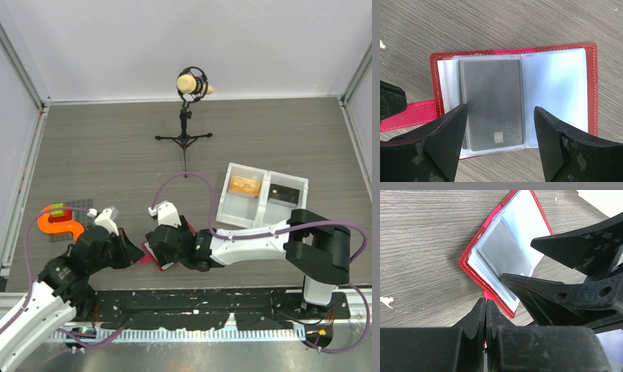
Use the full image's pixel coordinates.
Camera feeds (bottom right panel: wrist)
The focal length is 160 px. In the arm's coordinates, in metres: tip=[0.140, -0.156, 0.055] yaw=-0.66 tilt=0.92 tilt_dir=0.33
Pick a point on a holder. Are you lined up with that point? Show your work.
Holder: pixel (477, 266)
Where the gripper would land if lowered vertically: (460, 292)
Error right in the image ≈ 0.009 m
Error up in the image ≈ 0.031 m
Image right, in the arm's axes = (cos(yaw), sin(yaw)) = (cos(-0.66), sin(-0.66)) = (0.790, -0.613)
Image up, in the arm's axes = (-sin(yaw), cos(yaw)) = (0.613, 0.790)
Move = error right × image right + error up × image up = 0.009 × (0.790, -0.613) + 0.031 × (0.613, 0.790) = (0.026, 0.019) m
Target = tip + move = (0.140, -0.156) + (0.026, 0.019) = (0.166, -0.137) m
Length of the move = √(0.026² + 0.019²) = 0.032 m
Lined up (within 0.02 m)? 0.032 ≥ 0.02, so no
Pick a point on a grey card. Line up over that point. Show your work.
Grey card: pixel (502, 247)
Where the gripper would land if lowered vertically: (460, 292)
Error right in the image ≈ 0.049 m
Error up in the image ≈ 0.052 m
Image right, in the arm's axes = (cos(yaw), sin(yaw)) = (cos(-0.66), sin(-0.66)) = (0.790, -0.613)
Image up, in the arm's axes = (-sin(yaw), cos(yaw)) = (0.613, 0.790)
Move = error right × image right + error up × image up = 0.049 × (0.790, -0.613) + 0.052 × (0.613, 0.790) = (0.071, 0.011) m
Target = tip + move = (0.140, -0.156) + (0.071, 0.011) = (0.211, -0.145) m
Length of the move = √(0.071² + 0.011²) = 0.072 m
Lined up already (within 0.02 m)? 0.072 ≥ 0.02, so no
